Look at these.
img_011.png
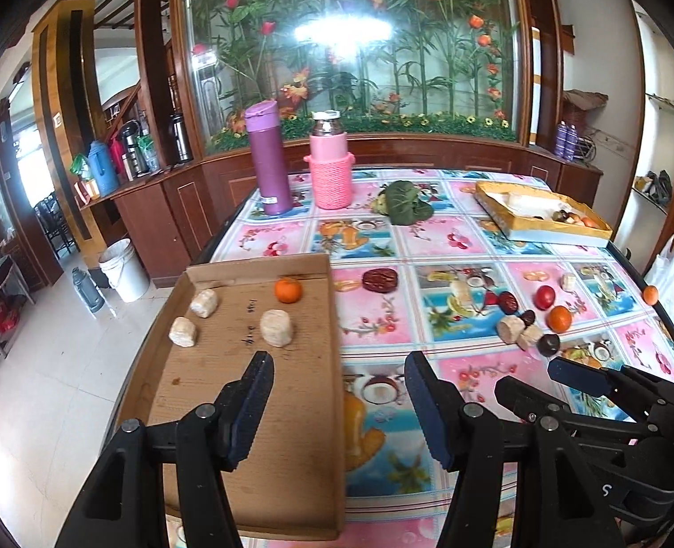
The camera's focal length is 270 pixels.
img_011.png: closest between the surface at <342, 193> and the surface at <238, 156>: The surface at <342, 193>.
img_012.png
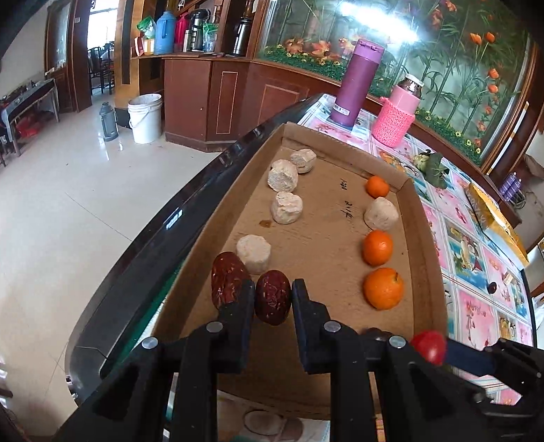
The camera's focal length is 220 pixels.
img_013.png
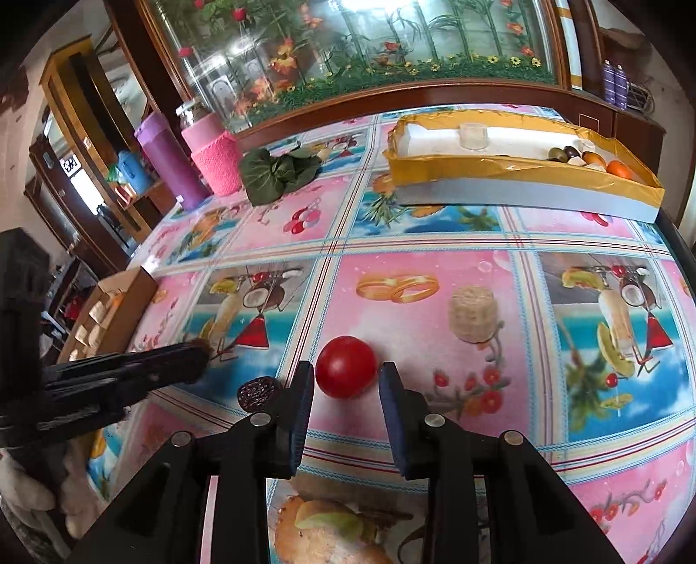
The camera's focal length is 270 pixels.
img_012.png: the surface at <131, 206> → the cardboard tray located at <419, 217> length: 1.321 m.
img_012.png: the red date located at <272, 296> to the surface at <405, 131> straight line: 0.491 m.
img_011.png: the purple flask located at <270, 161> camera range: 0.465 m.
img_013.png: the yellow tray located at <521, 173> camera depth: 0.153 m.
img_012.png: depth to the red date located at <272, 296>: 0.111 m.
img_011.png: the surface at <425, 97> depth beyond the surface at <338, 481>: 1.002 m.
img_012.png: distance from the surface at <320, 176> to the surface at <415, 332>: 0.210 m.
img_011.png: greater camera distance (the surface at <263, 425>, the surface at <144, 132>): The surface at <144, 132>.
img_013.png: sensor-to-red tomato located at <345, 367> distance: 0.119 m.
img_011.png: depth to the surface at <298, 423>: 0.205 m.
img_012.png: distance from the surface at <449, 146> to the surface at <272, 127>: 1.349 m.
